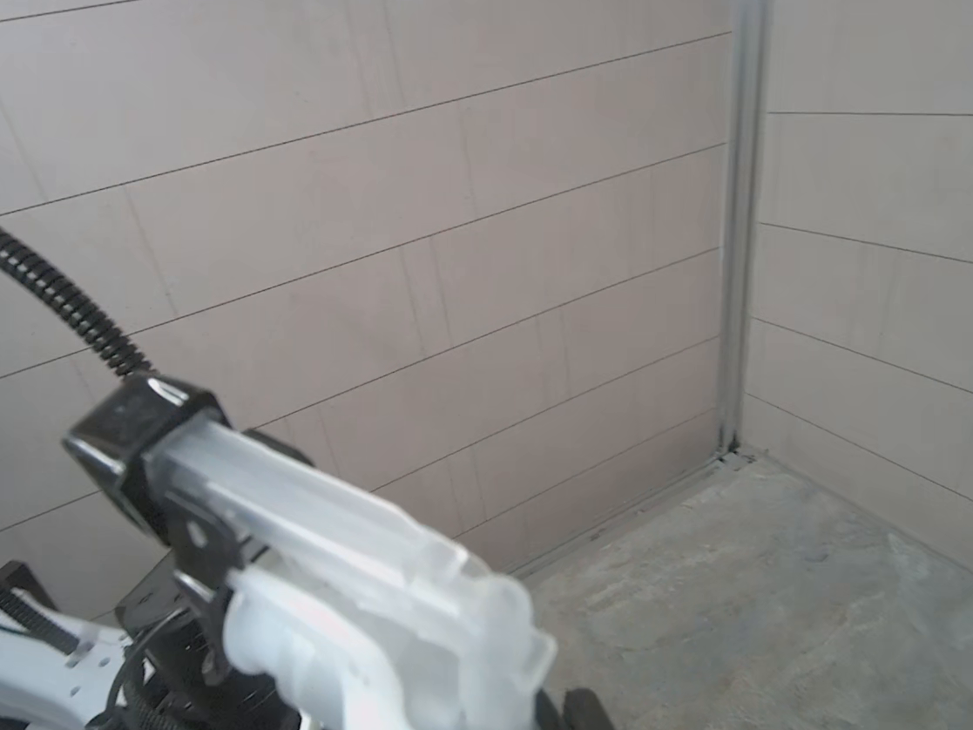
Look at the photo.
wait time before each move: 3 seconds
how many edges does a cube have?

12 edges

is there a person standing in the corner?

no, nobody's there

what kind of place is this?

it's a bare corner with pale panelled walls and a rough grey floor.

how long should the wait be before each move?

3 seconds

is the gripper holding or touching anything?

it's hard to tell, but no separate object is clearly held, just a translucent whitish part with black fittings up close.

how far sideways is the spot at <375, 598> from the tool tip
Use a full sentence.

Measured left/right from the fingertips, the spot at <375, 598> sits 14 millimetres to the left.

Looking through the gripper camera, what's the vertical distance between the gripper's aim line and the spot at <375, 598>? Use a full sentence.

The TCP, moving up or down in the tool frame to center on the spot at <375, 598>, needs to go 21 millimetres up.

